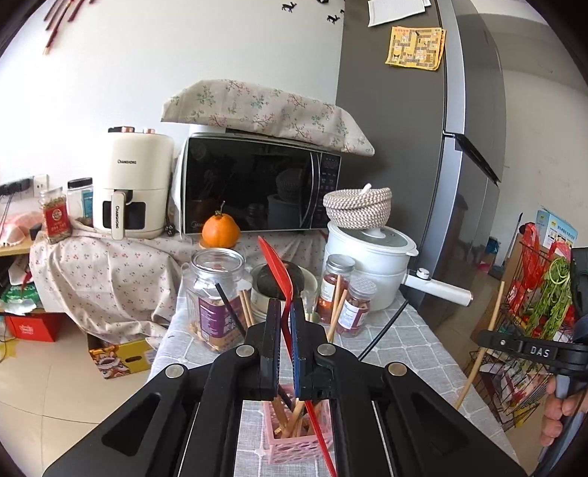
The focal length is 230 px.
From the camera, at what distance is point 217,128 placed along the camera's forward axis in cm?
47.5

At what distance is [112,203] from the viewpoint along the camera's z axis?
0.407 meters

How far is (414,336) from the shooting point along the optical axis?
1.498ft

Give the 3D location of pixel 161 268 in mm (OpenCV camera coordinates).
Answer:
(-343, 75, 517)

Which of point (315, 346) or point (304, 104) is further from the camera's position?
point (304, 104)

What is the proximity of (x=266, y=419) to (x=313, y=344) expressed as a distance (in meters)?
0.168

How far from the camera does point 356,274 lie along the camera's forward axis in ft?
1.641

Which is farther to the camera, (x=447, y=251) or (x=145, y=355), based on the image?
(x=447, y=251)

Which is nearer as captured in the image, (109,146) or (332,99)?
(109,146)

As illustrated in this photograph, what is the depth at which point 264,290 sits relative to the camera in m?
0.444

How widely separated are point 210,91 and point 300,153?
0.985 feet

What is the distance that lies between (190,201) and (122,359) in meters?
0.524

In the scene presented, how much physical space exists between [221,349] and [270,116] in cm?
52.7

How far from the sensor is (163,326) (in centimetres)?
56.1

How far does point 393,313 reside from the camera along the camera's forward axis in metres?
0.546

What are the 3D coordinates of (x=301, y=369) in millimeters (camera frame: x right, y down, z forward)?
(3, 45, 70)

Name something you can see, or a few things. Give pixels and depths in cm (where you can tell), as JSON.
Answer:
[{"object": "pink utensil basket", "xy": [292, 445]}, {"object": "held chopstick", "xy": [476, 368]}, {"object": "glass jar", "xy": [214, 293]}, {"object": "microwave", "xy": [255, 181], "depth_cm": 58.4}, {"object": "red spatula", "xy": [277, 265]}]

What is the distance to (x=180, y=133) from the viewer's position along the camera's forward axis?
0.613 m
